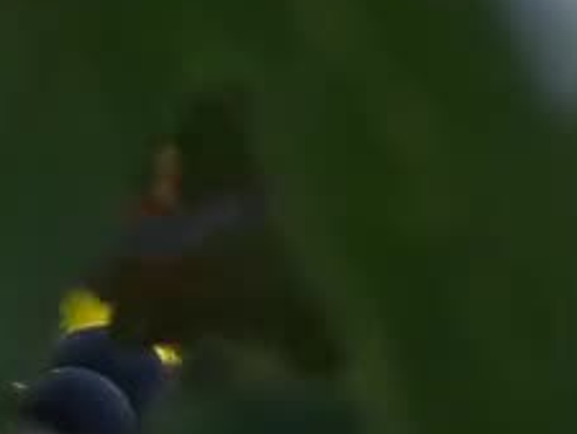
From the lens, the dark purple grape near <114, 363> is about 55.0 cm away.
